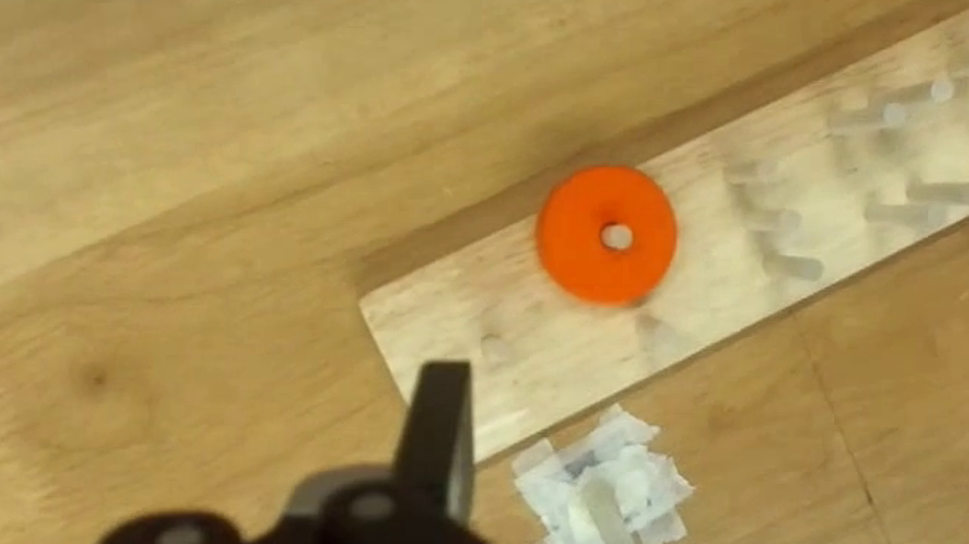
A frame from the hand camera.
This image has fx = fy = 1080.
[request] Determine whether the orange disc is wider than 0.7 inches. Return a boolean.
[reply] true
[request] What is the distance between the orange disc at (576, 257) and the wooden stand at (553, 376), measured point to point?
[reply] ~1.3 inches
[request] So how far away from us is the wooden stand in this picture?
[reply] ~11.5 inches
